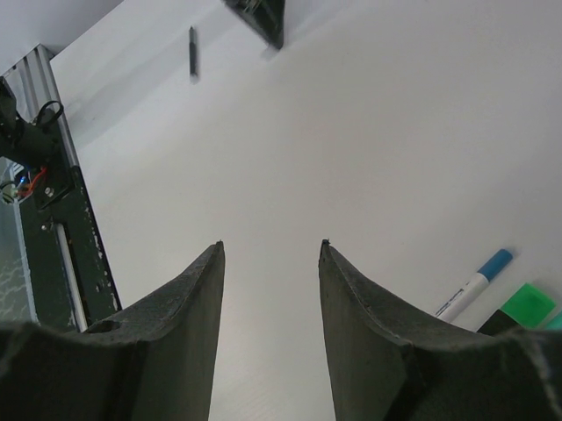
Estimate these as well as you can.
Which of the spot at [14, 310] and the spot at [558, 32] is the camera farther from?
the spot at [14, 310]

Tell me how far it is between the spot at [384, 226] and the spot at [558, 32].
10.7 inches

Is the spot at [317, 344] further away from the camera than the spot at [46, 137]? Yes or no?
no

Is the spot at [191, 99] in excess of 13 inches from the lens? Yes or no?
yes

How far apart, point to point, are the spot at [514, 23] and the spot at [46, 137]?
26.3 inches

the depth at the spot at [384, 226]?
15.1 inches

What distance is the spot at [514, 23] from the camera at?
16.2 inches

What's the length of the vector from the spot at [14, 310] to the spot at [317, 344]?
17.1 inches

